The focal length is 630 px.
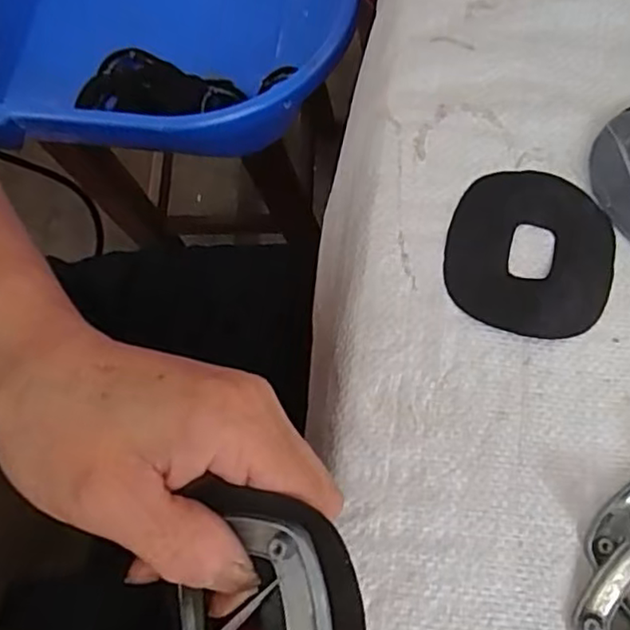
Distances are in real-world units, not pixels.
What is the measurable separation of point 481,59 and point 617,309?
14.8 cm

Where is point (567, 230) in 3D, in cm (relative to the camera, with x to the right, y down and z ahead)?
(11.9, -3.9, 27.8)

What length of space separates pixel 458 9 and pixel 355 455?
238 millimetres

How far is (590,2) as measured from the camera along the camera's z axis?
32.4cm

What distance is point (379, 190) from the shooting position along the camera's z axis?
0.301 meters

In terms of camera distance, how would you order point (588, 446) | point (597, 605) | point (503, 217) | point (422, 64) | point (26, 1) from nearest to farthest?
point (597, 605) < point (588, 446) < point (503, 217) < point (422, 64) < point (26, 1)

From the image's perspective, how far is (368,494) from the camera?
0.829 feet

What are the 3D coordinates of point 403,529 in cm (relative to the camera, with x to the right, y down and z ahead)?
(3.6, 8.5, 24.7)

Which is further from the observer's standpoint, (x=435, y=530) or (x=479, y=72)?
(x=479, y=72)

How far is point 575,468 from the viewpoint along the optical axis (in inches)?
9.70

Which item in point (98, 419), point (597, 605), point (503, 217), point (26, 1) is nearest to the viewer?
point (98, 419)

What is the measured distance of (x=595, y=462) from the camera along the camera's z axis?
0.246 metres

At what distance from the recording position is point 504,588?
0.235 meters

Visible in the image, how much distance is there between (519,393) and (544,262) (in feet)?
0.204

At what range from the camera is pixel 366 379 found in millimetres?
270

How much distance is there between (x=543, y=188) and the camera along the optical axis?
0.943ft

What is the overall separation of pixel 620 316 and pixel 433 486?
0.374ft

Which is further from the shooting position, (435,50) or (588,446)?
(435,50)

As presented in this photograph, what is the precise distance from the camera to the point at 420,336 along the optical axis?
273 millimetres

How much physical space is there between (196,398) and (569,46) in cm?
26.6

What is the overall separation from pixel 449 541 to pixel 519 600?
0.113ft

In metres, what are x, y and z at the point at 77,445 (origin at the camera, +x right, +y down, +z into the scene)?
(-0.063, 0.036, 0.190)

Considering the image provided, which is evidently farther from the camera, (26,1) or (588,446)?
(26,1)
